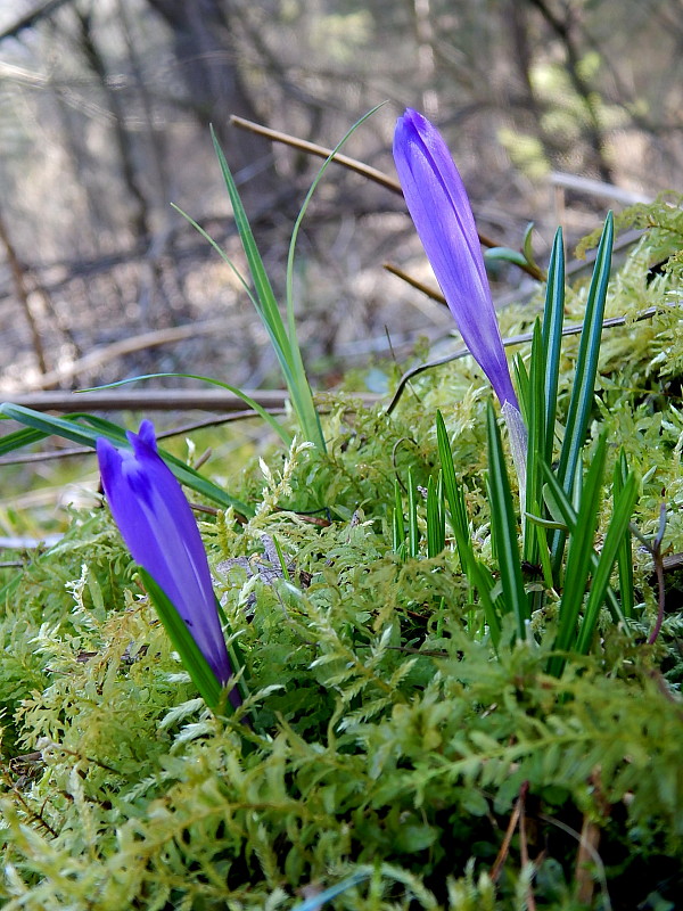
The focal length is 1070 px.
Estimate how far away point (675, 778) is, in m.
0.132
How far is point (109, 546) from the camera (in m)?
0.236
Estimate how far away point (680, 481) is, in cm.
19.2
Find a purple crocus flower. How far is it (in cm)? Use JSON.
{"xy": [451, 243], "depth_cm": 17.0}
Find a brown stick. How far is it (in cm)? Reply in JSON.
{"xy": [337, 159], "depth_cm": 25.0}
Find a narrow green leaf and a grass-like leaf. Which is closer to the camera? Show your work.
Narrow green leaf: pixel (296, 354), depth ≈ 22.8 cm
Grass-like leaf: pixel (585, 362), depth ≈ 17.9 cm
Depths: 17.9 < 22.8
Closer to the camera: grass-like leaf
